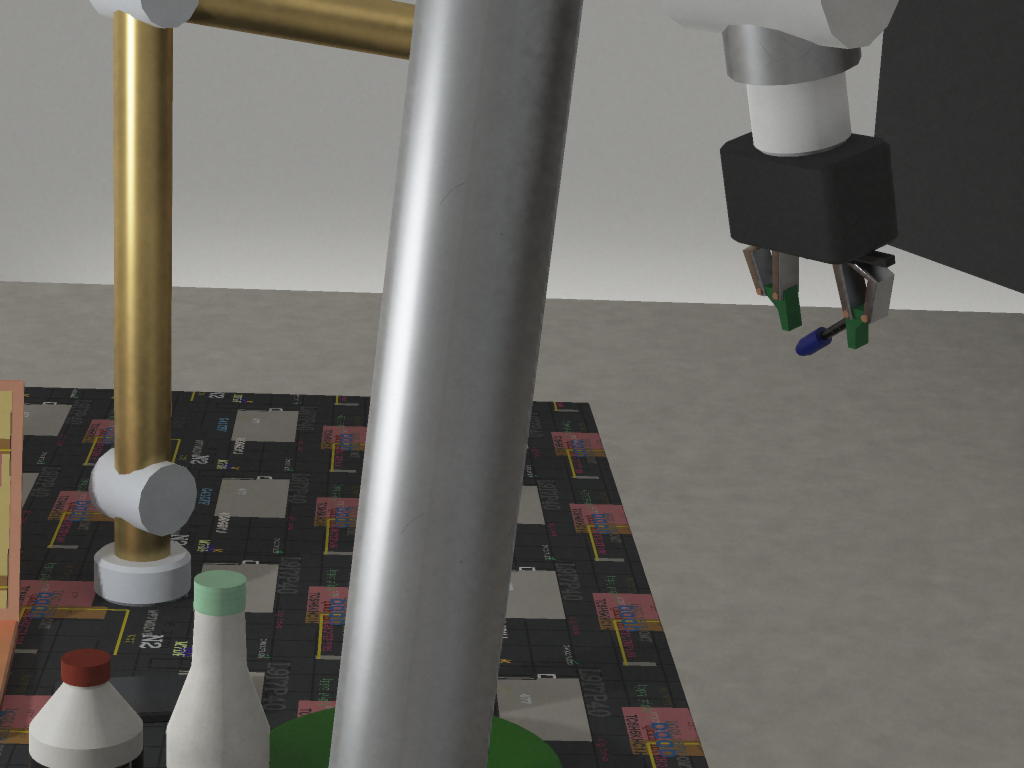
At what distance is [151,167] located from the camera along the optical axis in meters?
1.785

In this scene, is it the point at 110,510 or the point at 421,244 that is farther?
the point at 110,510

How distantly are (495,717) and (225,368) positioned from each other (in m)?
3.458

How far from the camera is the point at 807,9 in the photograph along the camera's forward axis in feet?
4.110

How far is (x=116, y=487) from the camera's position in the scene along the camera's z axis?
72.99 inches

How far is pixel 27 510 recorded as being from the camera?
2092 millimetres

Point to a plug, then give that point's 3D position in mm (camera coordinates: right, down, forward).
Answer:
(819, 338), at (193, -28, 1397)

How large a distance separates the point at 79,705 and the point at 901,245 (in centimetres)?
552.8

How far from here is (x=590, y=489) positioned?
223.2cm

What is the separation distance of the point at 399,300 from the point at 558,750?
0.641 metres

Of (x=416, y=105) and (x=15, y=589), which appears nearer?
(x=416, y=105)

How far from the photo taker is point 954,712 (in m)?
3.311

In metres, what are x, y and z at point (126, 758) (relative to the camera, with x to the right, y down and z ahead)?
(-0.237, 0.230, 1.369)

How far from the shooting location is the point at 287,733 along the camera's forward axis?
158.3cm

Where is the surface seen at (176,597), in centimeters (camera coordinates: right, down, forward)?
(-28.2, 18.0, 187.8)

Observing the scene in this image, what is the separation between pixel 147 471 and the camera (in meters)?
1.844

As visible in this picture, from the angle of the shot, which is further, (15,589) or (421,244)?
(15,589)

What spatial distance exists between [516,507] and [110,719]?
0.388 m
